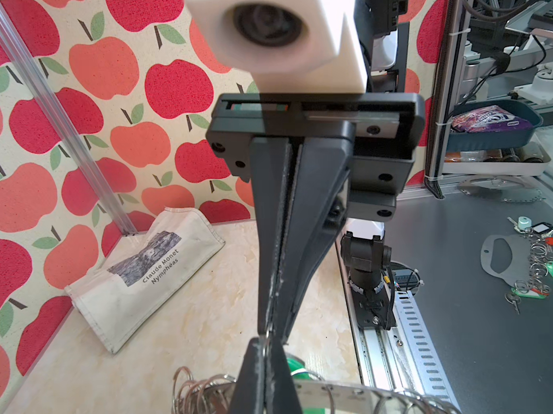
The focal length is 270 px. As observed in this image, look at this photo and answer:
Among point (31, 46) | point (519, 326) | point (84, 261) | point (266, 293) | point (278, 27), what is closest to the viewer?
point (278, 27)

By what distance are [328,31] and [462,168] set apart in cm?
90.4

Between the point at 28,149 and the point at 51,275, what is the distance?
0.317 meters

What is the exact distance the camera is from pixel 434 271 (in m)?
0.597

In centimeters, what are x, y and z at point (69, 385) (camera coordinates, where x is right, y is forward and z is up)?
(-43.1, 54.5, -34.6)

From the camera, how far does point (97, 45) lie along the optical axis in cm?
63.2

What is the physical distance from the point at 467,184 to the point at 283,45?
35.20 inches

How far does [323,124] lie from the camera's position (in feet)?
0.388

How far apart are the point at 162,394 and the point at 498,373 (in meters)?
0.572

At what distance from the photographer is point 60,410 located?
1.675 ft

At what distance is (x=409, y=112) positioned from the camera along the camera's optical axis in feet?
0.390

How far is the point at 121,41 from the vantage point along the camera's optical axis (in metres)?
0.626

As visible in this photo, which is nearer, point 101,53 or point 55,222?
point 101,53

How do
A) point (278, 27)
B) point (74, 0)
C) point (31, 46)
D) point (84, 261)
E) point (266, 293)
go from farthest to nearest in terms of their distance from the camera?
1. point (84, 261)
2. point (31, 46)
3. point (74, 0)
4. point (266, 293)
5. point (278, 27)

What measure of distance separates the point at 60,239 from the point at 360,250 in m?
0.795

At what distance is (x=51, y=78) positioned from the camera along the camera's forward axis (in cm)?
68.5

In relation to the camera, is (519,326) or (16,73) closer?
(519,326)

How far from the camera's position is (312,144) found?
0.370ft

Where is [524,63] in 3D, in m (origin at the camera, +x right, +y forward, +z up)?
(0.556, 0.619, 0.302)

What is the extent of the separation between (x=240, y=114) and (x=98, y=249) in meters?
0.925

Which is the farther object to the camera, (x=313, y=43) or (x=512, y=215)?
(x=512, y=215)

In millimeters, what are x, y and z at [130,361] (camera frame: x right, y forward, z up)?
(-308, 560, -306)

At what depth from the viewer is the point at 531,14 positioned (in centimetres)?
48.0
